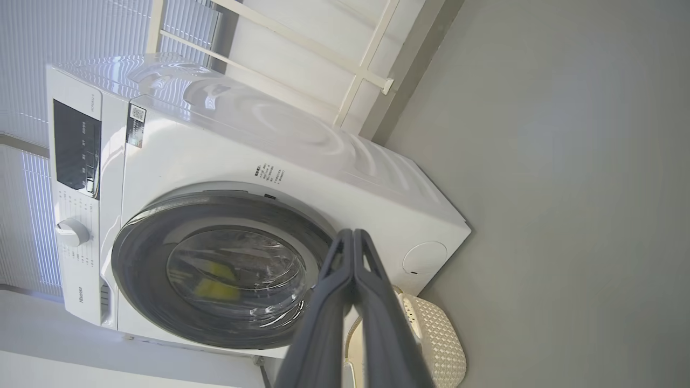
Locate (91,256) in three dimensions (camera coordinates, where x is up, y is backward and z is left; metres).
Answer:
(-0.127, -0.501, 0.494)

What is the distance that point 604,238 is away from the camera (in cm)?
36.6

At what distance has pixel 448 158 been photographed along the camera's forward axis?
2.562 ft

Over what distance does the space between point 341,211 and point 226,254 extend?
0.268 meters

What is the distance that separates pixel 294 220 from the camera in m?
0.445

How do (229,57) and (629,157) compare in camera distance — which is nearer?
(629,157)

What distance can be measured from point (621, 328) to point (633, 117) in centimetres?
30.1

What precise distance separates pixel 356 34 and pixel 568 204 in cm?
100.6

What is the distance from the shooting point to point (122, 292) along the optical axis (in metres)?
0.492

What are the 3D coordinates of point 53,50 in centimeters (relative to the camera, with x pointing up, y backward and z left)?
(58.5, -102.5, 120.6)

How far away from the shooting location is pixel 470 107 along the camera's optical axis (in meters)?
0.763

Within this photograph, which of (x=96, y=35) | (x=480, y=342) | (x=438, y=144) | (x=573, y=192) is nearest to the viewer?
(x=573, y=192)

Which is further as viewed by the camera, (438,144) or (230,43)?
(230,43)

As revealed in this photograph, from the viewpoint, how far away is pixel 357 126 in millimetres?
1286

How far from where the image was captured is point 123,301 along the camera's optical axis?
538 millimetres

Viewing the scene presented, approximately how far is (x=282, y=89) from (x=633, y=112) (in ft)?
3.543

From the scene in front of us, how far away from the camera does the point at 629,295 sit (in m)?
0.320

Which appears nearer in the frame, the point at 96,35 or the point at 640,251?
the point at 640,251

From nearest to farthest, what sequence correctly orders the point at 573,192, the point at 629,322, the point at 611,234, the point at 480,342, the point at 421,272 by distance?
1. the point at 629,322
2. the point at 611,234
3. the point at 573,192
4. the point at 480,342
5. the point at 421,272

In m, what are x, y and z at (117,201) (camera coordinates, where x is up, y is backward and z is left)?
(-0.017, -0.448, 0.392)

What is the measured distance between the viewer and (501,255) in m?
0.516

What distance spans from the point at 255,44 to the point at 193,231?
0.877m

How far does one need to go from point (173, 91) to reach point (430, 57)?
3.223ft
